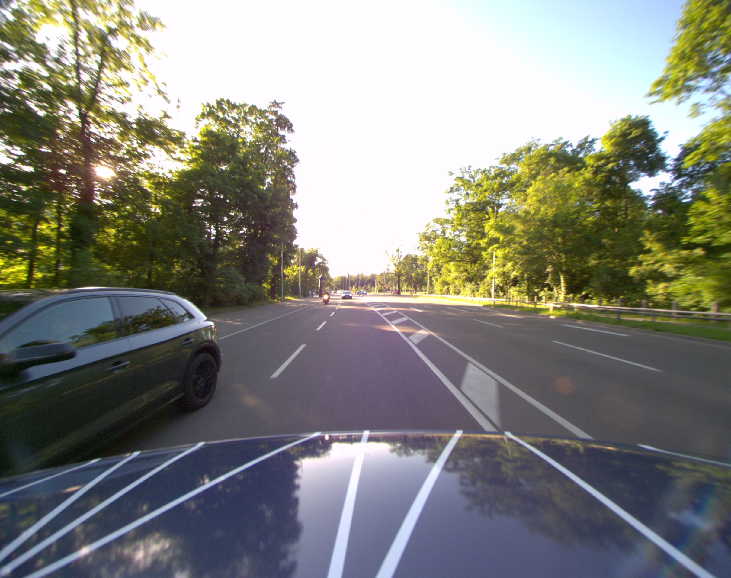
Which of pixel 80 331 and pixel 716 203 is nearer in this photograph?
pixel 80 331

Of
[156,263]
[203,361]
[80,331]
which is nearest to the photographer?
[80,331]

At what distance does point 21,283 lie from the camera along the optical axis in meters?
15.0

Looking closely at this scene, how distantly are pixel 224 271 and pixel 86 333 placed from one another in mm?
22344

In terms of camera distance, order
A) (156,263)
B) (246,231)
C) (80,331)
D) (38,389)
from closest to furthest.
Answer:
1. (38,389)
2. (80,331)
3. (156,263)
4. (246,231)

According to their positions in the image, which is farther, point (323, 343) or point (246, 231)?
point (246, 231)

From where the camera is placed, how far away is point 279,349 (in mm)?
8083

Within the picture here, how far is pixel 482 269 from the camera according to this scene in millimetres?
39238

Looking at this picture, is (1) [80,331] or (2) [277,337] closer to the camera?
(1) [80,331]

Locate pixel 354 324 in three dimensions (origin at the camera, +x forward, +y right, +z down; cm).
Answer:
(1319, -50, 172)

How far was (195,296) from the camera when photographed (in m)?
27.2

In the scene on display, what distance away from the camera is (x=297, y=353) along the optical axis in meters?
7.48

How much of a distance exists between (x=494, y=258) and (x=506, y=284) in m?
5.94

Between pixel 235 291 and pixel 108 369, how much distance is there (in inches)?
888

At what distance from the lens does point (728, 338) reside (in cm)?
754

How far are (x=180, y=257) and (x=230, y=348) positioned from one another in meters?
18.1

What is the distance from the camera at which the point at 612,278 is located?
57.1ft

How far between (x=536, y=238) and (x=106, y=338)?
24.9m

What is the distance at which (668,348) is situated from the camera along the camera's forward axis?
7207mm

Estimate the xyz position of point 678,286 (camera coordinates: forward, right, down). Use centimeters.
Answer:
(1324, 1522, -12)

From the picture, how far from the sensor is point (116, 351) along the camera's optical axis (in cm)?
273

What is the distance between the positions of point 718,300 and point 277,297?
40.0 m

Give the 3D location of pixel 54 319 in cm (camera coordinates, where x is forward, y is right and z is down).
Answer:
(234, -264, 26)
